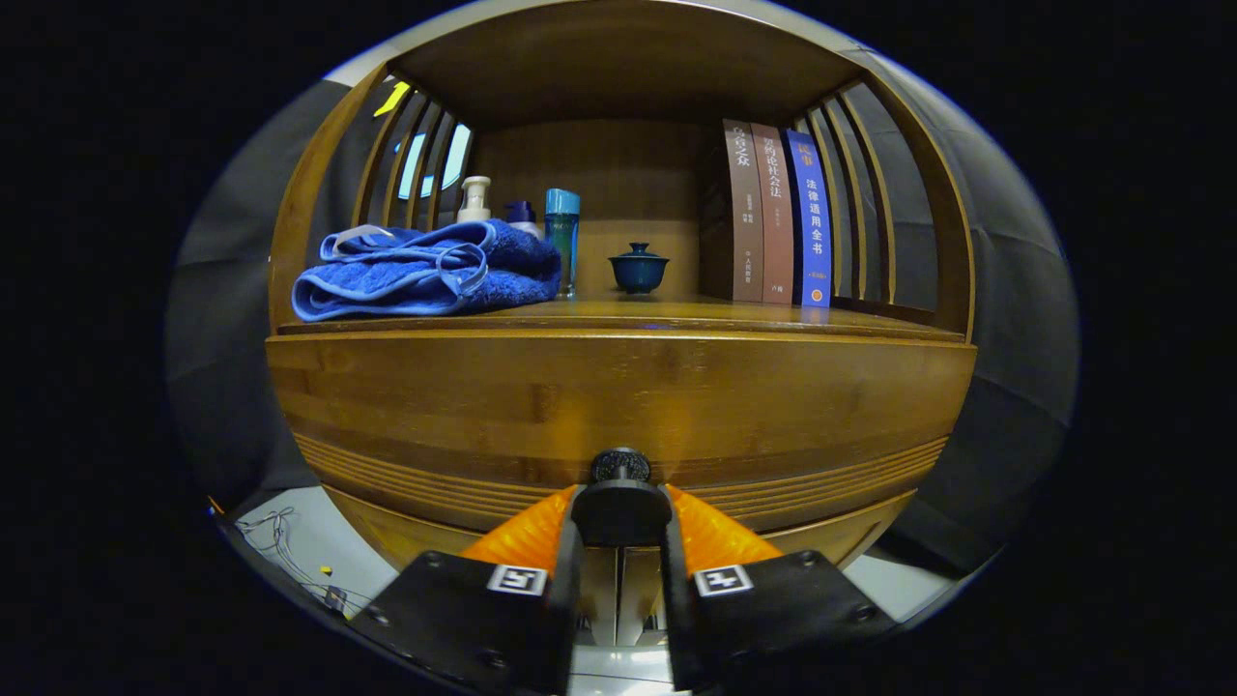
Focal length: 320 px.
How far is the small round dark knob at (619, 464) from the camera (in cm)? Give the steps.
Physical size ≈ 2.6 cm
Edge pixels: (590, 465), (649, 464)
Apparent size = √((649 - 590)² + (465 - 464)²) = 59 px
Depth = focal length · physical size / apparent size = 320 · 2.6 / 59 = 14.1 cm
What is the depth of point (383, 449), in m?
0.135
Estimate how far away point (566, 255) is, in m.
0.329
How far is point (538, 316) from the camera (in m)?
0.137
